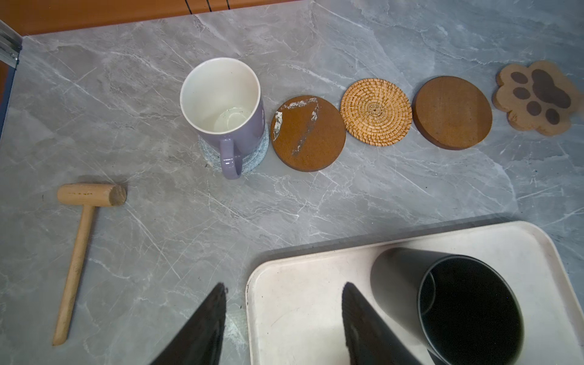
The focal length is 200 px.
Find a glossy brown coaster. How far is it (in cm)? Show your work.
Pixel: (308, 134)
Opposite edges: (308, 95), (308, 172)
Apparent span = 172 − 95 = 77 px
Actual span ≈ 11.1 cm
Depth = focal length × actual span ÷ apparent span = 200 × 11.1 ÷ 77 = 28.8 cm
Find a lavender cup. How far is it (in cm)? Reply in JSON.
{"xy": [221, 104], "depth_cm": 28.6}
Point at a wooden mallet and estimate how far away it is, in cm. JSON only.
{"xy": [79, 246], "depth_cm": 25.8}
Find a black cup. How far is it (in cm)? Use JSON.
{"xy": [468, 310], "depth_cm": 20.4}
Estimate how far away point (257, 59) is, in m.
0.341
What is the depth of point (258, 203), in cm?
28.3
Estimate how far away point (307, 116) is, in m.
0.301
